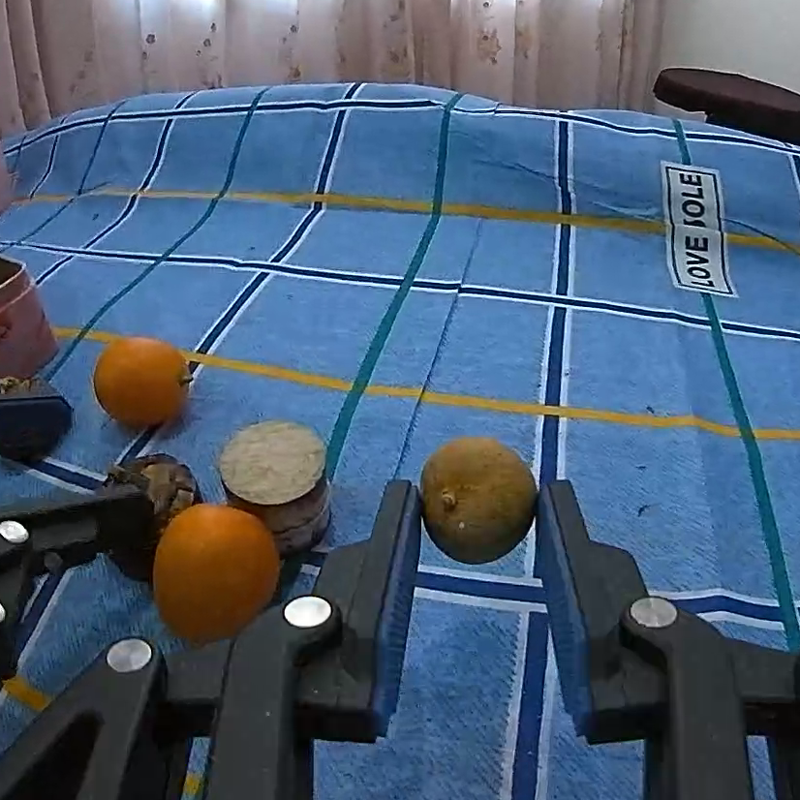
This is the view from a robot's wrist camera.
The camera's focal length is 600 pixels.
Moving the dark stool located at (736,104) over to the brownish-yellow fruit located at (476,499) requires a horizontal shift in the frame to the left.
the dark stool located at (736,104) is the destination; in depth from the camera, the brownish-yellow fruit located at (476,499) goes farther
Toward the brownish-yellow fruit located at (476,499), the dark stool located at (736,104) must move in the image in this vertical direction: down.
